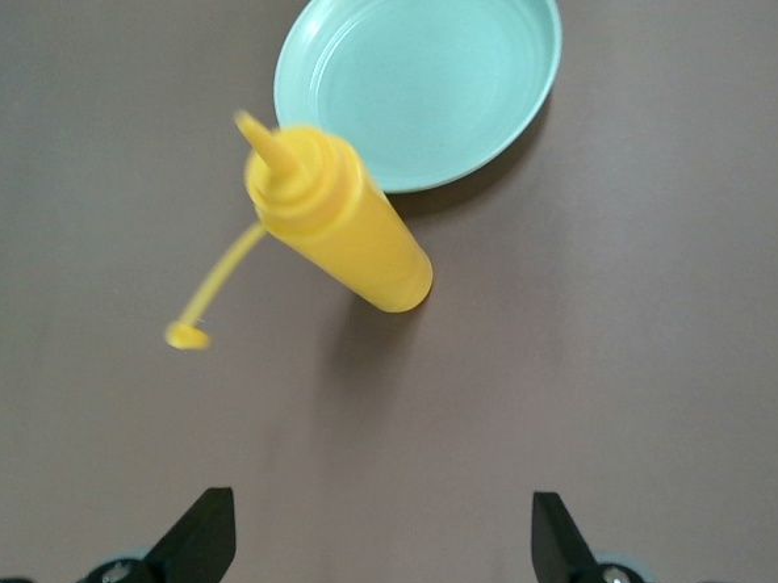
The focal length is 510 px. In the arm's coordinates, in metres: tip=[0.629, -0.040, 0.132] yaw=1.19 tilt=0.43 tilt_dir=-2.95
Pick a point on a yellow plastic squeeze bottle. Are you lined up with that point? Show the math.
Yellow plastic squeeze bottle: at (314, 193)
Spot straight below the gripper: (459, 475)
Error right in the picture ≈ -0.025 m
Error up in the picture ≈ 0.108 m
Picture right, in the arm's axes = (cos(yaw), sin(yaw)) = (cos(1.19), sin(1.19)) = (0.372, 0.928)
Picture up, in the arm's axes = (-sin(yaw), cos(yaw)) = (-0.928, 0.372)
Move = error right * picture right + error up * picture up = -0.025 * (0.372, 0.928) + 0.108 * (-0.928, 0.372) = (-0.110, 0.017) m
Goal = tip + move = (0.629, -0.040) + (-0.110, 0.017) = (0.519, -0.023) m
Length of the move = sqrt((-0.110)^2 + 0.017^2) = 0.111 m
Lined up (within 0.02 m)? 0.111 >= 0.02, so no
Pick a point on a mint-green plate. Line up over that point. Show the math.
Mint-green plate: at (431, 84)
Spot straight below the gripper: (459, 475)
Error right in the picture ≈ -0.009 m
Error up in the picture ≈ 0.262 m
Picture right, in the arm's axes = (cos(yaw), sin(yaw)) = (cos(1.19), sin(1.19)) = (0.372, 0.928)
Picture up, in the arm's axes = (-sin(yaw), cos(yaw)) = (-0.928, 0.372)
Move = error right * picture right + error up * picture up = -0.009 * (0.372, 0.928) + 0.262 * (-0.928, 0.372) = (-0.246, 0.089) m
Goal = tip + move = (0.629, -0.040) + (-0.246, 0.089) = (0.383, 0.049) m
Length of the move = sqrt((-0.246)^2 + 0.089^2) = 0.262 m
Lined up to begin with (within 0.02 m)? 0.262 >= 0.02, so no
